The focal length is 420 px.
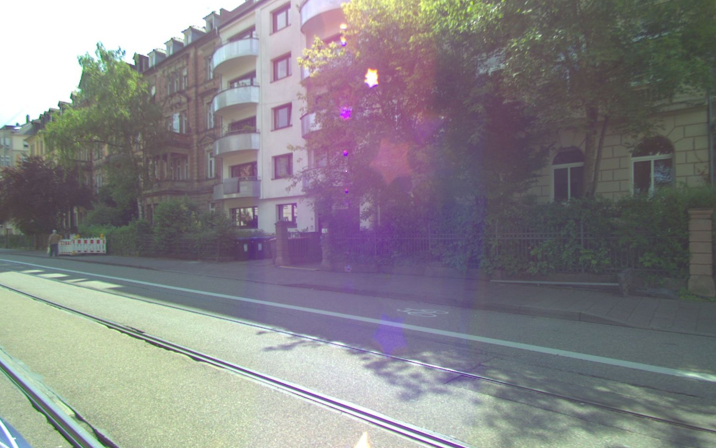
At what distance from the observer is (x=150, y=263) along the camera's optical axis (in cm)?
2048

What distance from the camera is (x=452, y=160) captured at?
11.6 metres

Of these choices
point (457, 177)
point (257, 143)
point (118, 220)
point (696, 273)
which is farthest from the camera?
point (118, 220)

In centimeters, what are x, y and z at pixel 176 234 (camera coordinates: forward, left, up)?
(2159, 948, -54)

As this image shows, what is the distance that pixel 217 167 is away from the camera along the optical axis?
2981cm

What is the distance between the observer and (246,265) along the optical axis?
1780 centimetres

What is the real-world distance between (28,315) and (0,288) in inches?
213

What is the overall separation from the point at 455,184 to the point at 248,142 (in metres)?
16.9

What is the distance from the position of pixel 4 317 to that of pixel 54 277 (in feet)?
27.9

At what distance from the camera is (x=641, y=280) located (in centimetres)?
901

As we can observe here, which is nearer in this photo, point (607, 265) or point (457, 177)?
point (607, 265)

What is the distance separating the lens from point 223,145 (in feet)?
87.7

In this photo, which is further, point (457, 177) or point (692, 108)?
point (692, 108)

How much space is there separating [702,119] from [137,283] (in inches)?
697

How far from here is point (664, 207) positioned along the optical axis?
8.71m

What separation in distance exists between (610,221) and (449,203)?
425cm

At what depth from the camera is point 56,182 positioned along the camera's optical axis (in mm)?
38116

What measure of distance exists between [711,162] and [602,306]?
28.0ft

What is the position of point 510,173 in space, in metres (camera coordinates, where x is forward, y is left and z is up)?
(11.26, -4.02, 1.30)

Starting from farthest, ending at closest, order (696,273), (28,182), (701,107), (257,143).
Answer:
(28,182) → (257,143) → (701,107) → (696,273)

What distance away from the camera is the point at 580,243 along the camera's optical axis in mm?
9834

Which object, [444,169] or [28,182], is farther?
[28,182]

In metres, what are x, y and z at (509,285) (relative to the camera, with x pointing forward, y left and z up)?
(10.42, -3.70, -1.45)
